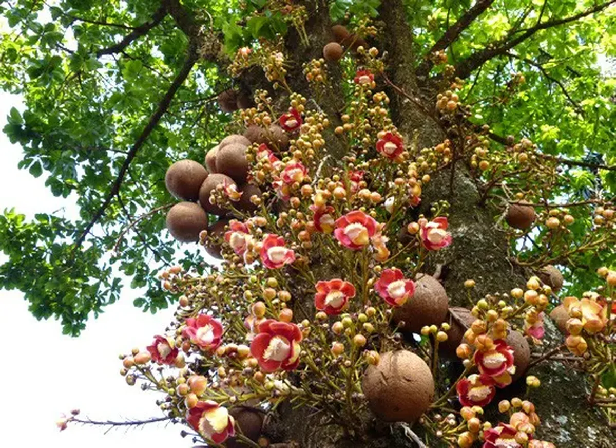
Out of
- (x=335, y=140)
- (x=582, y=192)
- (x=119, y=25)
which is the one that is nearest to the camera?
(x=335, y=140)

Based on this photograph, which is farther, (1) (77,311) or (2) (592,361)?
(1) (77,311)

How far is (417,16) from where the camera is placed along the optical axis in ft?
14.6

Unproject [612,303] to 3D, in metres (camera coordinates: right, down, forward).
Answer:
(0.72, 0.19, 1.42)

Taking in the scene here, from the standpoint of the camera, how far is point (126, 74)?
13.8 ft

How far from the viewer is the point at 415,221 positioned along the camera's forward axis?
261cm

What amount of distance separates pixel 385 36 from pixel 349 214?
246cm

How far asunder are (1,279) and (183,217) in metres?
2.94

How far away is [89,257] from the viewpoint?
493 cm

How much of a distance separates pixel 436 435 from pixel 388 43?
2.68 m

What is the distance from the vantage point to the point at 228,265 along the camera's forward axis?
6.84ft

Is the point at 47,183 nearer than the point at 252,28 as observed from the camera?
No

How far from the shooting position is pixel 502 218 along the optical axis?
7.65ft

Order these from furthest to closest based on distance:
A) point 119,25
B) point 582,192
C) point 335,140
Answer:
1. point 582,192
2. point 119,25
3. point 335,140

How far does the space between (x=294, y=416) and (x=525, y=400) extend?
26.7 inches

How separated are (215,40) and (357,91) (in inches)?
62.0

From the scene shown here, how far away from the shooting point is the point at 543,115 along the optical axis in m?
6.36

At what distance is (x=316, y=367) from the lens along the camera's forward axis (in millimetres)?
1602

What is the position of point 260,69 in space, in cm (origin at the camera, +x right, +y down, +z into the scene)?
(-28, -91, 357)

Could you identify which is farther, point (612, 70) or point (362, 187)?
point (612, 70)

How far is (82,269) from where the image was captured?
16.3 ft

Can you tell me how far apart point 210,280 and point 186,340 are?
318 mm

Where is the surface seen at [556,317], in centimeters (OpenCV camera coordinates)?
(88, 33, 213)
